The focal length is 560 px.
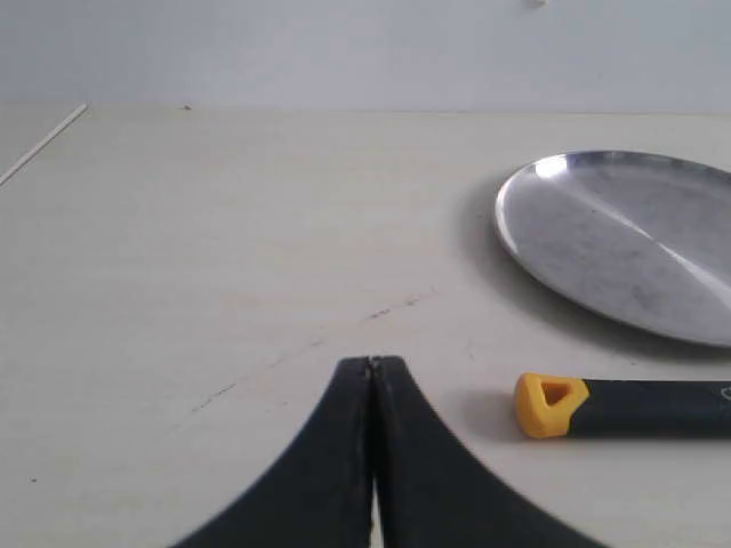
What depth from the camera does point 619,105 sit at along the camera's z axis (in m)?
0.661

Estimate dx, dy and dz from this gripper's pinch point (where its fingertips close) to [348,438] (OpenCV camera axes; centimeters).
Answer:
(-0.4, -0.4, -3.6)

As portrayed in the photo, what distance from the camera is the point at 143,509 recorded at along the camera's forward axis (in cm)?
27.4

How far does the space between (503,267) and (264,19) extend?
394 millimetres

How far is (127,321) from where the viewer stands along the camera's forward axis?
38.2cm

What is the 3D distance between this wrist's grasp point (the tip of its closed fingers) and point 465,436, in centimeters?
20.7

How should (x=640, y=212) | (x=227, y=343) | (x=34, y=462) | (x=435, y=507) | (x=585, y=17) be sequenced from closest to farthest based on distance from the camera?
(x=435, y=507), (x=34, y=462), (x=227, y=343), (x=640, y=212), (x=585, y=17)

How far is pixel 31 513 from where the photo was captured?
0.896 feet

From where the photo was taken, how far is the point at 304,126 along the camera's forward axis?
645 millimetres

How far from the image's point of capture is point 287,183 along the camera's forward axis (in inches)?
21.14

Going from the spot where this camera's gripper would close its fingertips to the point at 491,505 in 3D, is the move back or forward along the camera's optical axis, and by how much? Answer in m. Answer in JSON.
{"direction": "back", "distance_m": 0.054}

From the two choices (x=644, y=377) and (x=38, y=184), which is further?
(x=38, y=184)

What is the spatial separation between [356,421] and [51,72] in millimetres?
724

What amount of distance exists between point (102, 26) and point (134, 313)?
40.4 cm

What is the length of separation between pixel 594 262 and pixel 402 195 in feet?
0.574

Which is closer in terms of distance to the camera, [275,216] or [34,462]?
[34,462]

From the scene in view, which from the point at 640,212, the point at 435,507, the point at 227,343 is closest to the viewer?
the point at 435,507

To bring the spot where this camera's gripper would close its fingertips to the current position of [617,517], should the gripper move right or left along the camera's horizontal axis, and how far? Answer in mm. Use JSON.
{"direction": "right", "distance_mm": 119}

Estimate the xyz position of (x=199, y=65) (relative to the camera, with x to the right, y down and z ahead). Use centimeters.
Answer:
(-19.0, -21.3, 65.7)

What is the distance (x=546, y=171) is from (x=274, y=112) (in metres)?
0.327

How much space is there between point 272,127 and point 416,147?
16.9cm

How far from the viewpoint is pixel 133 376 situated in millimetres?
343

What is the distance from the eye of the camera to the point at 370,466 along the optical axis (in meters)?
0.096

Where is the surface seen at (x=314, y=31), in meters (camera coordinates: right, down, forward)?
(-0.054, -0.243, 0.631)

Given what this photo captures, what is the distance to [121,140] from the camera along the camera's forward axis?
0.610 metres

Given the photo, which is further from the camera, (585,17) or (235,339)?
(585,17)

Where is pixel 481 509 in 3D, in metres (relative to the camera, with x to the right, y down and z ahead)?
(0.013, 0.030, 0.065)
